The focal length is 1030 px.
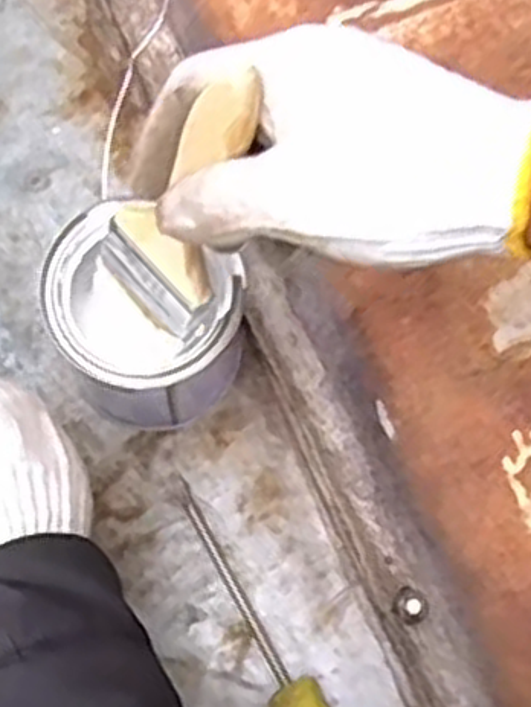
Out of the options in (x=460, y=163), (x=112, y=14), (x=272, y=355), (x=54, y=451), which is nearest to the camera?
(x=460, y=163)

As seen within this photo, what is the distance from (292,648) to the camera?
50.2cm

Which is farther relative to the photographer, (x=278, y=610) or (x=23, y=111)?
(x=23, y=111)

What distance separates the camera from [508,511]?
47.6cm

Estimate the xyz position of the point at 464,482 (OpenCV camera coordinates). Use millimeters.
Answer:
(93, 61, 484)

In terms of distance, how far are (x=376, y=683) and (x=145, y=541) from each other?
0.134 meters

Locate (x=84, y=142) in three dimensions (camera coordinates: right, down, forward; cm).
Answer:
(-10.1, -11.7, 57.9)

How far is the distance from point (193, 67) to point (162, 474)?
0.730ft

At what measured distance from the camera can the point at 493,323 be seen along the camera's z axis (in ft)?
1.610

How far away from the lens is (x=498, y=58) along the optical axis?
524 mm

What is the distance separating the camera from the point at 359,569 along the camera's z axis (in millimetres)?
508

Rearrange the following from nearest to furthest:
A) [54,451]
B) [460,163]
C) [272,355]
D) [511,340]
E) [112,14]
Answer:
[460,163] → [54,451] → [511,340] → [272,355] → [112,14]

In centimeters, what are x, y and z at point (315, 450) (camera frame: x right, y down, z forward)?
(2.5, 5.0, 52.5)

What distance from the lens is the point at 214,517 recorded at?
523 mm

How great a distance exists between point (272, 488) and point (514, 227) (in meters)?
0.227

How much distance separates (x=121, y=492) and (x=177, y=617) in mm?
70

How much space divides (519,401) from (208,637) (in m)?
0.189

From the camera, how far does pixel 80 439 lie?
0.531 metres

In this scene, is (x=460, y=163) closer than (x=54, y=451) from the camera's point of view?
Yes

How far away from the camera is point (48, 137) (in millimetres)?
579

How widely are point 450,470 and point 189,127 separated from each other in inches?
8.24

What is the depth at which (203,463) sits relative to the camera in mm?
531

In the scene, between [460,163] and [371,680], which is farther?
[371,680]
